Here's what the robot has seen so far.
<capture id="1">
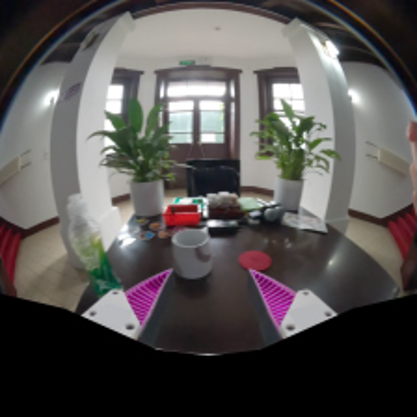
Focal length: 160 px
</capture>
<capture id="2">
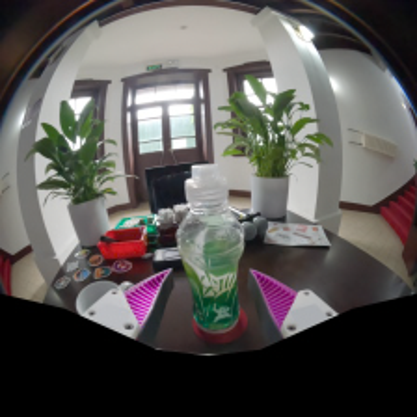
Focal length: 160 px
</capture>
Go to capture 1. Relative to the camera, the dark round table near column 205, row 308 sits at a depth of 276mm.
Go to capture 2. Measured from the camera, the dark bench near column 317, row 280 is 260mm away.
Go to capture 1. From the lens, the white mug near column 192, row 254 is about 333mm away.
